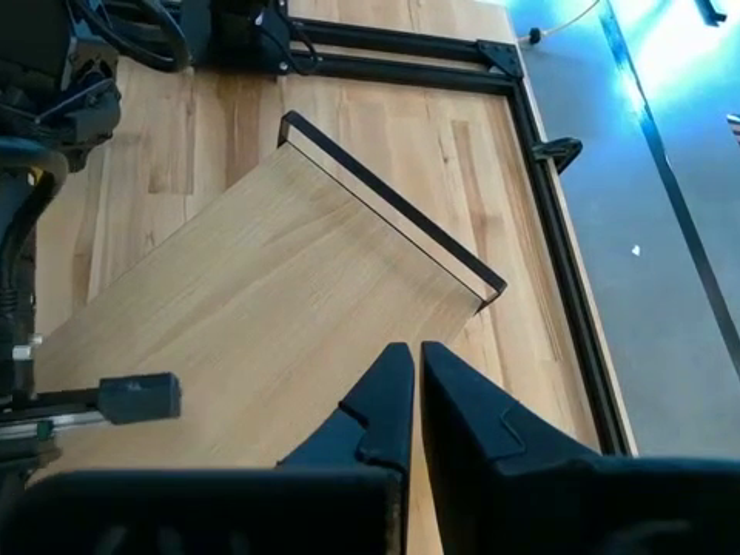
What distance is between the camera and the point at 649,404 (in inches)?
61.46

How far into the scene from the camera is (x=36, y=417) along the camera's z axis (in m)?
0.213

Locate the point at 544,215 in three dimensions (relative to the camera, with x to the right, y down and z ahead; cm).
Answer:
(21.6, -7.7, 61.8)

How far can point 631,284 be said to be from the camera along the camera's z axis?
173.7 centimetres

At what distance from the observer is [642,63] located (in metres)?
2.273

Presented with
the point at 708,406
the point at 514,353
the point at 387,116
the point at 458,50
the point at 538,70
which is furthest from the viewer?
the point at 538,70

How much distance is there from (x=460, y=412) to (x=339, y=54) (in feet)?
2.091

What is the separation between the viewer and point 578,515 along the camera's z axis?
40 mm

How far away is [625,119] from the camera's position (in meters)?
2.088

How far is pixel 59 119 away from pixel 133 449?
180mm

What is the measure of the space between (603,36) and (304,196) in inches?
96.56

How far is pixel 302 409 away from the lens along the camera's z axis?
1.035 feet

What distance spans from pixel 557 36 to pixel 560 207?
1.965 metres

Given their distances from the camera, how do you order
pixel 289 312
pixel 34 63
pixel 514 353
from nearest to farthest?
pixel 34 63
pixel 289 312
pixel 514 353

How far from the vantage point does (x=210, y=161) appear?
53.5 centimetres

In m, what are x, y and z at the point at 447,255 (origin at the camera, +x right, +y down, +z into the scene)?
(0.056, -0.016, 0.365)

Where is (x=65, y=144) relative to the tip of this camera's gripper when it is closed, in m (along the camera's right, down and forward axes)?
(-0.159, -0.084, 0.132)

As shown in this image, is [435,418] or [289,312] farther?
[289,312]

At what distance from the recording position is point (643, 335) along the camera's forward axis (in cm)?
166.1

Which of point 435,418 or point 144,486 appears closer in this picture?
point 144,486

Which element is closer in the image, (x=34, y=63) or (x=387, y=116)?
(x=34, y=63)

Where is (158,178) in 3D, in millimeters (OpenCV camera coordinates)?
(-218, -102, 512)

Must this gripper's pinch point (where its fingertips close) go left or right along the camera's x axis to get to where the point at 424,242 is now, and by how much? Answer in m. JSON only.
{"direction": "right", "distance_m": 0.031}

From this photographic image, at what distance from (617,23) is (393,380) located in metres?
2.828

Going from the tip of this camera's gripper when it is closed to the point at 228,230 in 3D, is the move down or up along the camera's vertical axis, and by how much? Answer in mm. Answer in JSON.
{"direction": "up", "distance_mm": 52}

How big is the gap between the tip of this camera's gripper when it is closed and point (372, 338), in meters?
0.238

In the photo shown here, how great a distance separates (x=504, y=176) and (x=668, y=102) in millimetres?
2054
